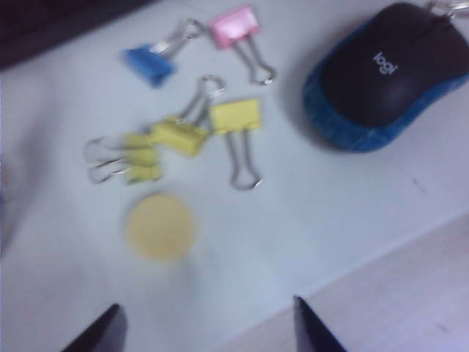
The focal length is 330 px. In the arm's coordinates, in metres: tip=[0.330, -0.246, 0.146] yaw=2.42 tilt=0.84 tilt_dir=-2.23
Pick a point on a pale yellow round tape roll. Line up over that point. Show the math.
Pale yellow round tape roll: at (160, 228)
Where the gripper would land: (231, 303)
Offset right in the image: about -0.035 m
Offset up in the image: about 0.034 m
Image right, in the arm's axes = (cos(yaw), sin(yaw)) = (cos(2.42), sin(2.42)) = (-0.751, 0.661)
Image up, in the arm's axes = (-sin(yaw), cos(yaw)) = (-0.661, -0.751)
Move = offset right * image right + offset up * image up = -0.035 * (-0.751, 0.661) + 0.034 * (-0.661, -0.751) = (0.004, -0.049) m
Target = tip + move = (0.330, -0.246) + (0.004, -0.049) = (0.334, -0.295) m
Distance to move = sqrt(0.004^2 + (-0.049)^2) = 0.049 m
Lined up already (within 0.02 m)? 0.049 >= 0.02, so no
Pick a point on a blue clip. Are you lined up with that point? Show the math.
Blue clip: at (148, 64)
Where the gripper would land: (231, 303)
Offset right in the image: about -0.050 m
Offset up in the image: about 0.130 m
Image right, in the arm's axes = (cos(yaw), sin(yaw)) = (cos(2.42), sin(2.42)) = (-0.751, 0.661)
Image up, in the arm's axes = (-sin(yaw), cos(yaw)) = (-0.661, -0.751)
Move = offset right * image right + offset up * image up = -0.050 * (-0.751, 0.661) + 0.130 * (-0.661, -0.751) = (-0.048, -0.131) m
Target = tip + move = (0.330, -0.246) + (-0.048, -0.131) = (0.282, -0.377) m
Distance to move = sqrt((-0.048)^2 + (-0.131)^2) = 0.140 m
Lined up (within 0.02 m)? 0.140 >= 0.02, so no
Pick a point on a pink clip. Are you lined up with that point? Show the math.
Pink clip: at (234, 25)
Where the gripper would land: (231, 303)
Offset right in the image: about -0.001 m
Offset up in the image: about 0.157 m
Image right, in the arm's axes = (cos(yaw), sin(yaw)) = (cos(2.42), sin(2.42)) = (-0.751, 0.661)
Image up, in the arm's axes = (-sin(yaw), cos(yaw)) = (-0.661, -0.751)
Move = offset right * image right + offset up * image up = -0.001 * (-0.751, 0.661) + 0.157 * (-0.661, -0.751) = (-0.103, -0.119) m
Target = tip + move = (0.330, -0.246) + (-0.103, -0.119) = (0.227, -0.365) m
Distance to move = sqrt((-0.103)^2 + (-0.119)^2) = 0.157 m
Lined up (within 0.02 m)? 0.157 >= 0.02, so no
